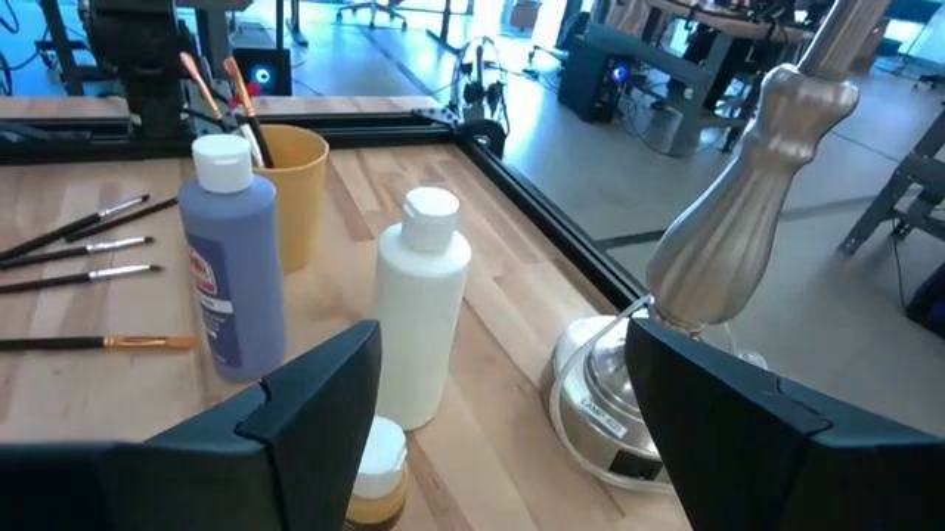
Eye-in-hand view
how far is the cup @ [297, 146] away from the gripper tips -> 36.1 cm
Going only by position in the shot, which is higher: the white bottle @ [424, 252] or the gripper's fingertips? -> the white bottle @ [424, 252]
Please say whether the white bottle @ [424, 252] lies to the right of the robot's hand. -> no
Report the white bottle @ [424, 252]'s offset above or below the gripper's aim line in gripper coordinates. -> 2.4 cm down
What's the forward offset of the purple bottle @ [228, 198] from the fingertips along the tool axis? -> 15.0 cm
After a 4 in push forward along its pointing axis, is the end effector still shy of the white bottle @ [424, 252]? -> yes
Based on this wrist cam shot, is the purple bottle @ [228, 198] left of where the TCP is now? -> yes
